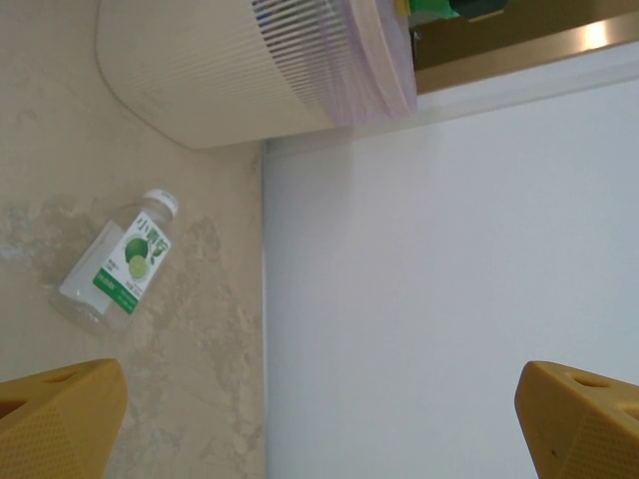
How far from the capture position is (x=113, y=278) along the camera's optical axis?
0.358 meters

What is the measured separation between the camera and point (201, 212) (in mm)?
553

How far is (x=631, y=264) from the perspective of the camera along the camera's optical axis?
570 mm

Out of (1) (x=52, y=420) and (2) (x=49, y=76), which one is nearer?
(1) (x=52, y=420)

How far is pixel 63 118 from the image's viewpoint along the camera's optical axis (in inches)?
14.78

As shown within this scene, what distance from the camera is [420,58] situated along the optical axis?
76.3 centimetres

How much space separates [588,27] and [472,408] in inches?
25.56

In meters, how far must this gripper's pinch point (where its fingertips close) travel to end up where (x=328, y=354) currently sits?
0.645

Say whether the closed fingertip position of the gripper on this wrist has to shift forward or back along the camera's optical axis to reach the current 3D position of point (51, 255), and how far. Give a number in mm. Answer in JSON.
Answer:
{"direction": "forward", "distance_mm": 255}

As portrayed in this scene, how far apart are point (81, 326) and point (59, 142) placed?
176 millimetres

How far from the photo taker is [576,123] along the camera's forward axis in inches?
24.97

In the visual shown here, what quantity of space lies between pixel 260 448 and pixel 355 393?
18.1cm

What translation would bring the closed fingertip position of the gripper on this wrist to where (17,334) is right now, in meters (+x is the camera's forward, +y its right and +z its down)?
(0.222, -0.243, 0.045)

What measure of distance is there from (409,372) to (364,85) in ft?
1.548

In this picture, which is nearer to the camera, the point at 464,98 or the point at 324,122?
the point at 324,122

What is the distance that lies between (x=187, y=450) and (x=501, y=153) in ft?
2.139

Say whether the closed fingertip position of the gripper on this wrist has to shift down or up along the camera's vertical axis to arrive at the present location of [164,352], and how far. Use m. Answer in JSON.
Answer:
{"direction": "down", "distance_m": 0.102}

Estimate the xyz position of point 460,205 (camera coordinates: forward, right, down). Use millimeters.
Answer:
(679, 249, -55)

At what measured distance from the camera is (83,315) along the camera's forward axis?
370 mm

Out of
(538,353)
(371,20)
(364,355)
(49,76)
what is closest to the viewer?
(371,20)

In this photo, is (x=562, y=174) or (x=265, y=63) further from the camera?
(x=562, y=174)

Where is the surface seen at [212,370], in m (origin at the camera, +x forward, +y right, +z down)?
(0.534, -0.143, 0.182)

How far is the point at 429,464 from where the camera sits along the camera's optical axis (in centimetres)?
61.4

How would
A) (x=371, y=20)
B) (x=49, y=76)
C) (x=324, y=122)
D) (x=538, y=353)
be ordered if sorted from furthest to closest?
(x=538, y=353) > (x=324, y=122) > (x=49, y=76) > (x=371, y=20)

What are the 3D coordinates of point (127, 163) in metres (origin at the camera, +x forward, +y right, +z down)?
(0.442, -0.215, -0.084)

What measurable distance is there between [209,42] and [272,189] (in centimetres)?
46.5

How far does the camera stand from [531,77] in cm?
67.1
